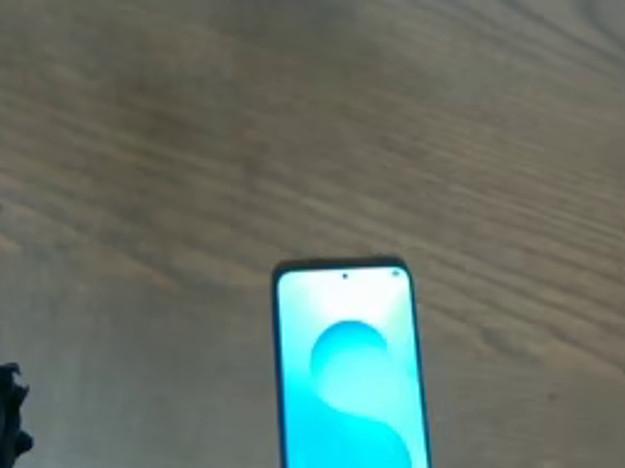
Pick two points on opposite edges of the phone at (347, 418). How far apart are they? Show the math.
Physical size ≈ 7.5 cm
Edges: (279, 422), (426, 414)
Apparent size = √((426 - 279)² + (422 - 414)²) = 147 px
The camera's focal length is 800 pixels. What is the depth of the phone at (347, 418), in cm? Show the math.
Distance = focal length · physical size / apparent size = 800 · 7.5 / 147 = 40.8 cm
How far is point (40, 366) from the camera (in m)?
0.36
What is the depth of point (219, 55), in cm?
43.7
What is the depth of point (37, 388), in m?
0.35
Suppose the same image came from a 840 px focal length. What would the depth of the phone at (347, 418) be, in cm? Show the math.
Distance = focal length · physical size / apparent size = 840 · 7.5 / 147 = 42.9 cm
